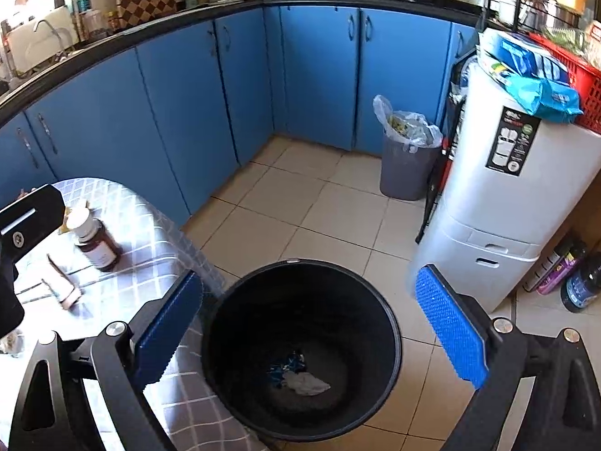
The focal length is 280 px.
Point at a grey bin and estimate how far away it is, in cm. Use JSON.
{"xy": [406, 172], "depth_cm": 108.2}
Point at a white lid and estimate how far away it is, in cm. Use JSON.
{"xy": [80, 222], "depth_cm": 21.2}
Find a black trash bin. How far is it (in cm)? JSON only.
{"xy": [312, 308], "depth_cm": 40.3}
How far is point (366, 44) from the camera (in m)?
1.04
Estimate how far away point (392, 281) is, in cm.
89.0
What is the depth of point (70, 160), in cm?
52.7
